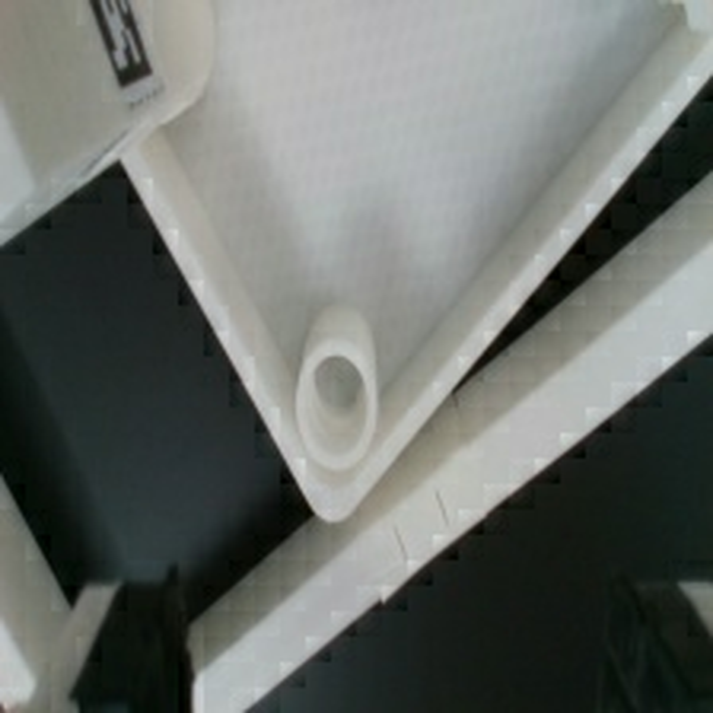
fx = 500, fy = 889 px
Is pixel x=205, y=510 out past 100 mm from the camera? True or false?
true
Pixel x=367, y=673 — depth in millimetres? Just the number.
266
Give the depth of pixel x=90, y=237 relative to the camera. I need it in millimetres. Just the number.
220
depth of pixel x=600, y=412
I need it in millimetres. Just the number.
202
